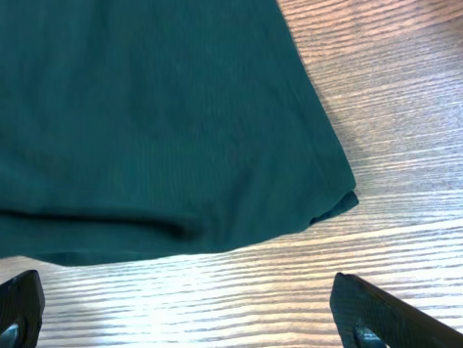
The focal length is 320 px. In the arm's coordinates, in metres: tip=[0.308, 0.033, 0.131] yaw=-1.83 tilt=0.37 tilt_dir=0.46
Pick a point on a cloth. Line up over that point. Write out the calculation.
Cloth: at (109, 133)
Going straight down, the gripper lands at: (243, 190)
Gap right in the picture ≈ -0.109 m
Gap up in the picture ≈ 0.039 m
Picture right, in the arm's axes = (cos(yaw), sin(yaw)) = (cos(-1.83), sin(-1.83)) = (-0.256, -0.967)
Picture up, in the arm's axes = (-sin(yaw), cos(yaw)) = (0.967, -0.256)
Move = gap right · picture right + gap up · picture up = -0.109 · (-0.256, -0.967) + 0.039 · (0.967, -0.256) = (0.066, 0.095) m
Target = tip + move = (0.308, 0.033) + (0.066, 0.095) = (0.374, 0.128) m
Length of the move = √(0.066² + 0.095²) = 0.116 m
Lined up already (within 0.02 m)? 0.116 ≥ 0.02, so no
